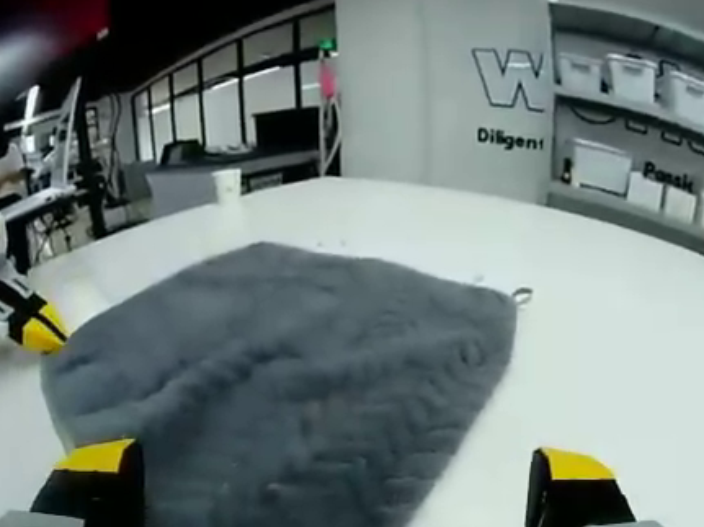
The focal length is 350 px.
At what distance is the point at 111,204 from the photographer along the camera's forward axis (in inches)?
151.16

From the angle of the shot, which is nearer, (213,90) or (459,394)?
(459,394)

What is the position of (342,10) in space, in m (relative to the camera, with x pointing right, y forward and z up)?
(-0.036, 2.324, 2.139)

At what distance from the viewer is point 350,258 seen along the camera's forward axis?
0.40 metres

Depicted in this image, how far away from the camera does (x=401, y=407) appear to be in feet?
0.65

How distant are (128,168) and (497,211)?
19.890 feet

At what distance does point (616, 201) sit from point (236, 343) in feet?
6.87

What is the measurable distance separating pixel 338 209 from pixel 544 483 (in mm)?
694

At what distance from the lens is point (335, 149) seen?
8.934ft

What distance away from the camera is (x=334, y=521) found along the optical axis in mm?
125

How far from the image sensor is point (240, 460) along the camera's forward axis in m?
0.16

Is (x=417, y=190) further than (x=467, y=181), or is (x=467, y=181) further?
(x=467, y=181)

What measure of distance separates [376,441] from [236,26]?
4.75 meters

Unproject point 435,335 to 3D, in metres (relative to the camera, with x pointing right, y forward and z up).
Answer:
(0.065, 0.258, -0.055)

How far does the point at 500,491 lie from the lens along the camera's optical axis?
0.14 meters

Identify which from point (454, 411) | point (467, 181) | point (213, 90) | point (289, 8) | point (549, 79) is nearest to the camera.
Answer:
point (454, 411)

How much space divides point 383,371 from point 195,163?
261.0cm

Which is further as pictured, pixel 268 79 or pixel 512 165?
pixel 268 79

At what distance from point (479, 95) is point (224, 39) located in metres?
3.36

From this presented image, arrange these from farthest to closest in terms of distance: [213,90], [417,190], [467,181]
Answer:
1. [213,90]
2. [467,181]
3. [417,190]

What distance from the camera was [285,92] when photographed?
12.048 feet

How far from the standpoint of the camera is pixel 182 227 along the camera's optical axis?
64.9 centimetres

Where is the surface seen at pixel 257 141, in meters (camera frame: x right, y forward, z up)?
(-1.065, 3.701, 1.433)
